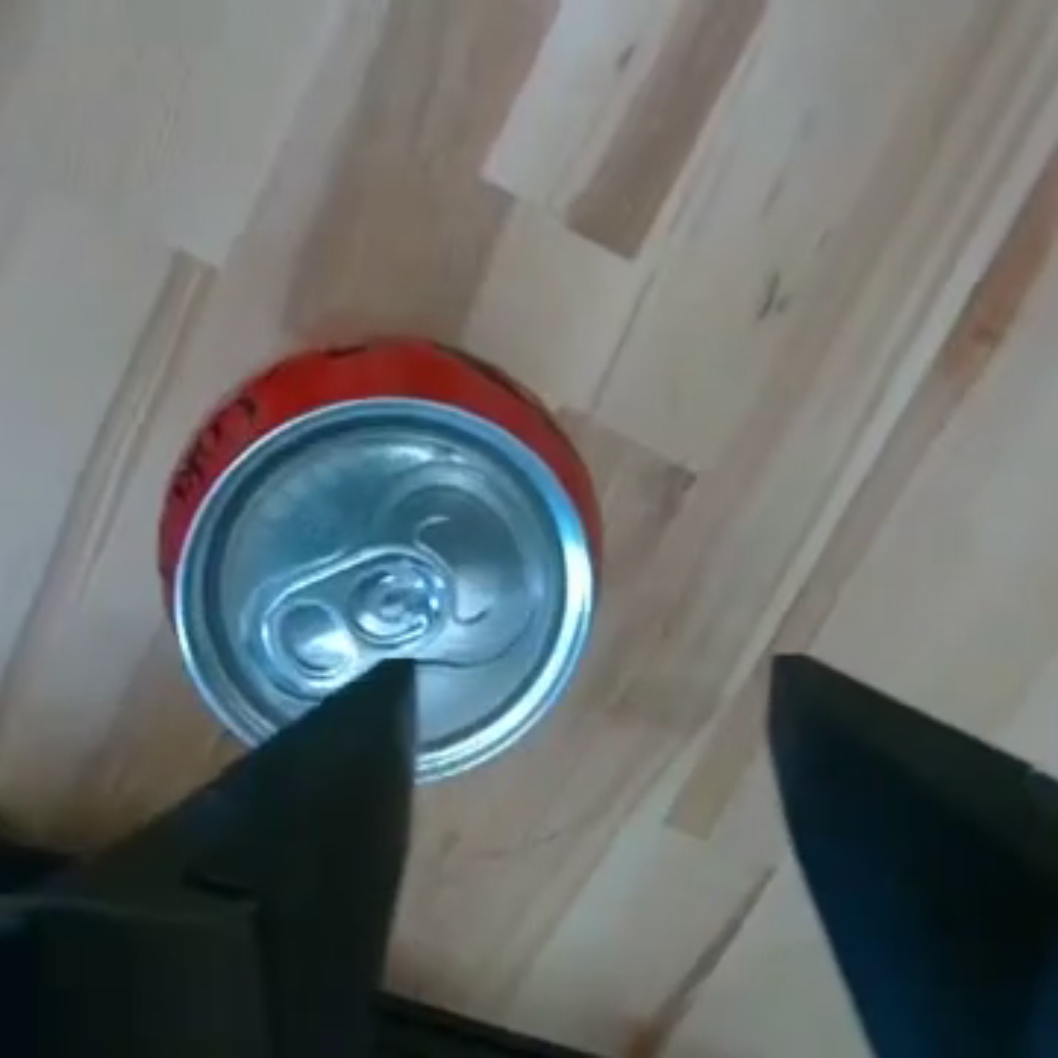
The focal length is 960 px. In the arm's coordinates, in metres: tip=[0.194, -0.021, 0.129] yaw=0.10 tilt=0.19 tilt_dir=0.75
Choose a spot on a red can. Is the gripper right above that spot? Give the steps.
Red can: at (386, 559)
Going straight down, the gripper lands at: (569, 648)
Error right in the picture: about -0.024 m
Error up in the picture: about 0.012 m
Picture right, in the arm's axes = (cos(yaw), sin(yaw)) = (cos(0.10), sin(0.10)) = (0.995, 0.100)
Picture up, in the arm's axes = (-sin(yaw), cos(yaw)) = (-0.100, 0.995)
Move = error right * picture right + error up * picture up = -0.024 * (0.995, 0.100) + 0.012 * (-0.100, 0.995) = (-0.025, 0.010) m
Target = tip + move = (0.194, -0.021) + (-0.025, 0.010) = (0.169, -0.011) m
Distance to move = sqrt((-0.025)^2 + 0.010^2) = 0.027 m
Lined up (within 0.02 m)? 0.027 >= 0.02, so no
